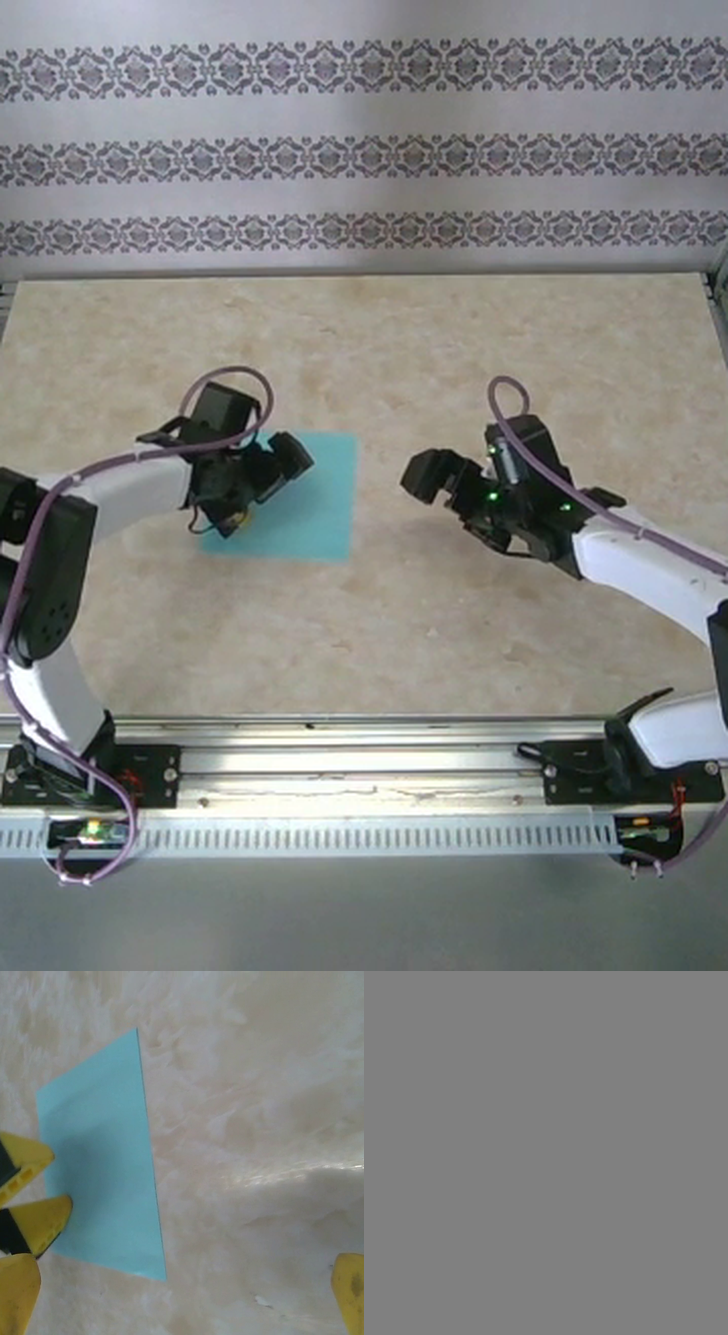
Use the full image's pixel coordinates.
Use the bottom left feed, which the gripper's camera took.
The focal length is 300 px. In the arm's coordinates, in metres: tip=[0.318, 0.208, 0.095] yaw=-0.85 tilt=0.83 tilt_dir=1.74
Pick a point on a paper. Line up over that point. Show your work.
Paper: at (105, 1191)
Spot straight below the gripper: (297, 1216)
Error right in the image ≈ -0.176 m
Error up in the image ≈ -0.006 m, after correcting for the viewing angle (in raw pixels, the point is above the landing spot)
Image right, in the arm's axes = (cos(yaw), sin(yaw)) = (cos(-0.85), sin(-0.85)) = (0.660, -0.751)
Image up, in the arm's axes = (-sin(yaw), cos(yaw)) = (0.751, 0.660)
Move = error right * image right + error up * image up = -0.176 * (0.660, -0.751) + (-0.006) * (0.751, 0.660) = (-0.121, 0.128) m
New position = tip + move = (0.318, 0.208) + (-0.121, 0.128) = (0.197, 0.336) m
Distance to move = sqrt((-0.121)^2 + 0.128^2) = 0.176 m
Lined up to begin with (within 0.02 m)? 0.176 >= 0.02, so no
